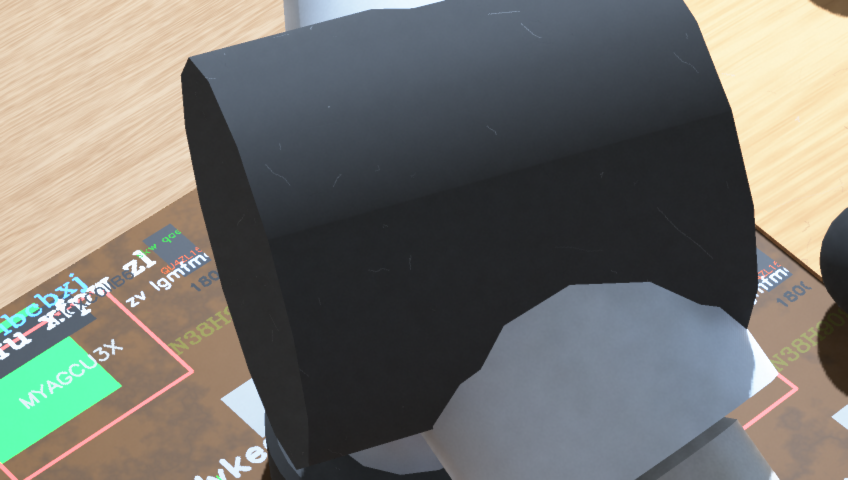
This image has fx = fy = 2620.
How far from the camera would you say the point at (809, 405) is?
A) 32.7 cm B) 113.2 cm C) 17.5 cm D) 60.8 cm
B
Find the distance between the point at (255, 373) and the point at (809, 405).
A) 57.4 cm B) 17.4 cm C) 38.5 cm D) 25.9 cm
A
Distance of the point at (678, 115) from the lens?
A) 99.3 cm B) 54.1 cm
B
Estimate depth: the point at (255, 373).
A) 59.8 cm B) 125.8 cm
A
